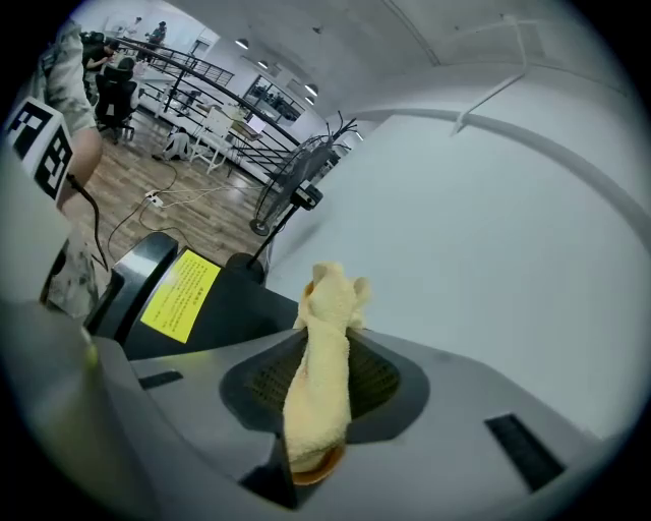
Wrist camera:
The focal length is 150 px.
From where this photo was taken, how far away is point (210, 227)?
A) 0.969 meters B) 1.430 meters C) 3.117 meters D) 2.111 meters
B
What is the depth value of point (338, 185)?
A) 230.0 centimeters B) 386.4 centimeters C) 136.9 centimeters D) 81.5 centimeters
C
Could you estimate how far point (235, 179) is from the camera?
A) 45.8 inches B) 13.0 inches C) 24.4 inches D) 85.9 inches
D
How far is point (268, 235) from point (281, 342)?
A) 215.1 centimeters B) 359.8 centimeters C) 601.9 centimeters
A
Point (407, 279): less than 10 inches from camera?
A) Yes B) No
B
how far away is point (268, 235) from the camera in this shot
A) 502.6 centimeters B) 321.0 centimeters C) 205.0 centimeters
C
